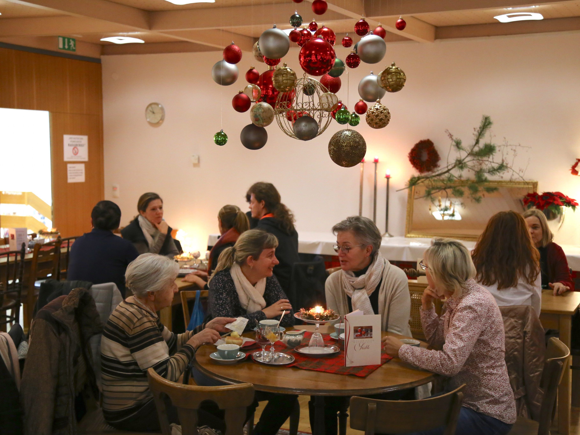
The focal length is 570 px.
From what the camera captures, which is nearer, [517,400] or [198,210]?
[517,400]

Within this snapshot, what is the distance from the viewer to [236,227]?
4.42 meters

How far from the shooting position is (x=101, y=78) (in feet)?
28.3

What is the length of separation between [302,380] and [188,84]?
648cm

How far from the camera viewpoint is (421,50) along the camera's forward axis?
6.84 meters

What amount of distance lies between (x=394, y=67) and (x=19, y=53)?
6.36m

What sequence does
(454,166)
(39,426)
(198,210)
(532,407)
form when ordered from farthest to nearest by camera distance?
(198,210)
(454,166)
(532,407)
(39,426)

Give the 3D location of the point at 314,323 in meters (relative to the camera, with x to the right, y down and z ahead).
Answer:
(0.13, 0.55, 2.95)

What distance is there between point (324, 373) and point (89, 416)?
3.65ft

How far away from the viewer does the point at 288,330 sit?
310 centimetres

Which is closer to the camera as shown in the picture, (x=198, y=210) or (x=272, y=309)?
(x=272, y=309)

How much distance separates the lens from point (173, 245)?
500 centimetres

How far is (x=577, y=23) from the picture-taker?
618 cm

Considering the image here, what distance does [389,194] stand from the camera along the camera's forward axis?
7.11 meters

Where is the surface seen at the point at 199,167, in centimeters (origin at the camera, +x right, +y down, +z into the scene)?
(-129, -71, 809)

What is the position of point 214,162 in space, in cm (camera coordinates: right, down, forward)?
(-106, -77, 800)

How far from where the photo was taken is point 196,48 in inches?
316

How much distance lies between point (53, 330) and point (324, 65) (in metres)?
1.55

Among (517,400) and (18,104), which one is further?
(18,104)

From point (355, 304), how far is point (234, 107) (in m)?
1.23

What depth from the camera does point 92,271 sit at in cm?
394

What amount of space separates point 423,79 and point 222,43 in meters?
2.54

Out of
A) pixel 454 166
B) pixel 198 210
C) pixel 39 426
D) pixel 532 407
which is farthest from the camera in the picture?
pixel 198 210
